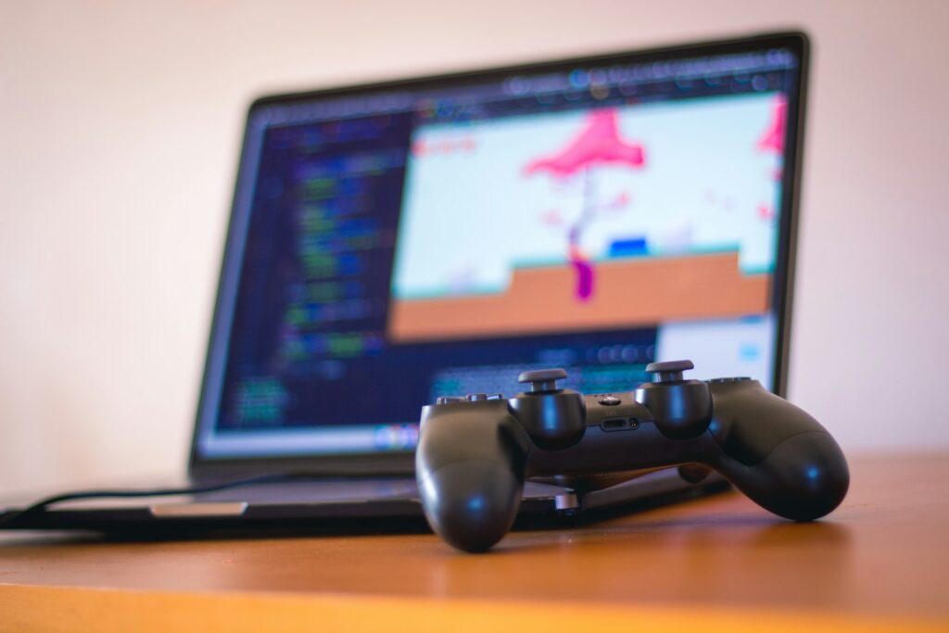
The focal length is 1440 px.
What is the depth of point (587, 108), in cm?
79.6
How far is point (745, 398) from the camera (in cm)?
55.5
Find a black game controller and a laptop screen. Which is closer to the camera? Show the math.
Black game controller: at (617, 440), depth ≈ 54.6 cm
Laptop screen: at (496, 241), depth ≈ 78.4 cm
Compare the depths: 54.6 < 78.4
Closer to the camera: black game controller
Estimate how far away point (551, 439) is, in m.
0.540
